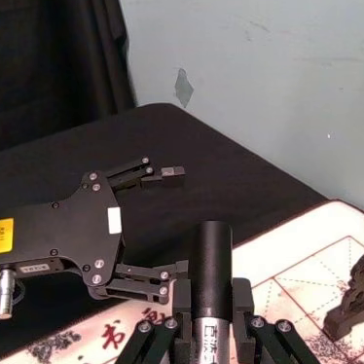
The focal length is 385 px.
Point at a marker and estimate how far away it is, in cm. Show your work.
Position in the image: (214, 259)
Endpoints: (192, 295), (231, 295)
Size in pixels = 231 − 192 = 39 px
Real size ≈ 1.6 cm
Distance from the camera = focal length × real size ÷ size in pixels = 385 × 1.6 ÷ 39 = 15.8 cm
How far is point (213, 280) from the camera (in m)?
0.16
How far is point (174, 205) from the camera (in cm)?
47.5
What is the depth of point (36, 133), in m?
0.88
